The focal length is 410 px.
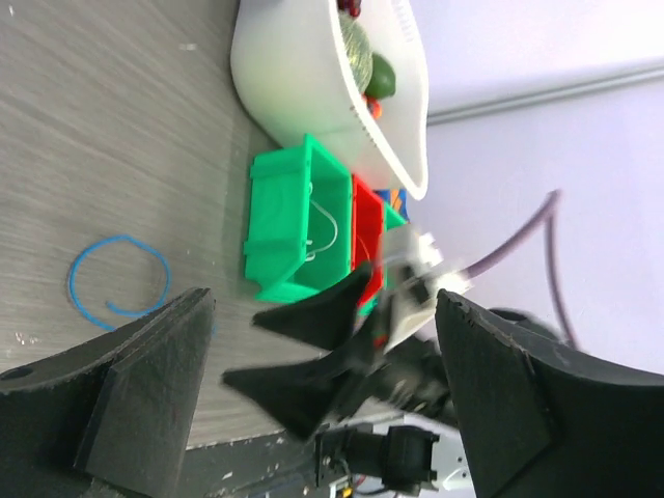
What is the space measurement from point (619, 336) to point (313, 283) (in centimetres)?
64.2

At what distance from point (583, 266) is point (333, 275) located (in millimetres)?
610

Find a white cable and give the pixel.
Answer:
[335, 225]

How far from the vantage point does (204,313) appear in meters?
0.140

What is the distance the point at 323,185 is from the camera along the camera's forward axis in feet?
1.757

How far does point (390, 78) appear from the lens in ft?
2.145

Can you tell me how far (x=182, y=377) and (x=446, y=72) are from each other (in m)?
0.957

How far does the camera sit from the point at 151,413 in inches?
3.86

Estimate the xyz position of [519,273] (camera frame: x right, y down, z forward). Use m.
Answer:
(0.404, 0.048, 0.881)

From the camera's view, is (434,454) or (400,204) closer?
(434,454)

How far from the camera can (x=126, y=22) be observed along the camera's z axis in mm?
333

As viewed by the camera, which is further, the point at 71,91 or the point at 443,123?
the point at 443,123

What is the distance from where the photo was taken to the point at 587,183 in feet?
2.855

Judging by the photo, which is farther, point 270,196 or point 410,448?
point 410,448

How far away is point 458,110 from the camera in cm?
102.9

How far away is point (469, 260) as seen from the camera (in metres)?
0.934

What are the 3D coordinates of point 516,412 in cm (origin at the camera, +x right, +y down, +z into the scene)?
(4.0, 3.5, 8.7)

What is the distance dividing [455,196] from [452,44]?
1.106ft
